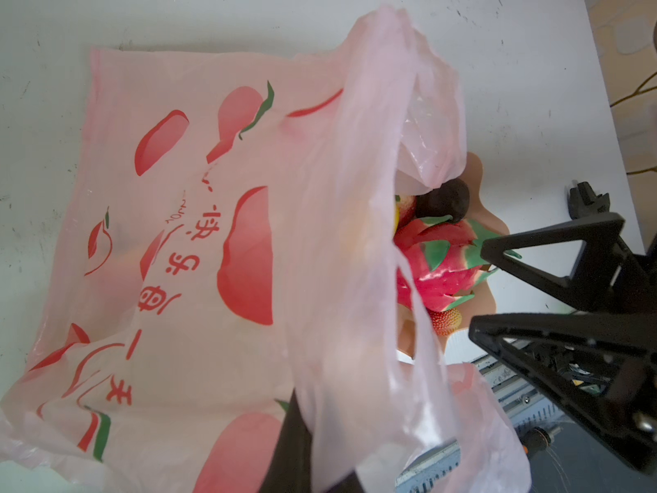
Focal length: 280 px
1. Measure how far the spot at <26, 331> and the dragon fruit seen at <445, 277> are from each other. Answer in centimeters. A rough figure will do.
~41 centimeters
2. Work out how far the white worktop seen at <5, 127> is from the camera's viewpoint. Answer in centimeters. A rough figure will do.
~24 centimeters
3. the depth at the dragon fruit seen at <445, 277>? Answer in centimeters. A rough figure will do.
~30 centimeters
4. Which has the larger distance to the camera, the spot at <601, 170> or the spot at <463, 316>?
the spot at <601, 170>
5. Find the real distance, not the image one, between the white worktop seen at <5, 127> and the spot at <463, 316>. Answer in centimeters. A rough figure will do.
~52 centimeters
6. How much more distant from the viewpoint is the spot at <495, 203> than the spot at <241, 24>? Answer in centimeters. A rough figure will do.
~13 centimeters
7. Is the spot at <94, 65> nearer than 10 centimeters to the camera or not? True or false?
false
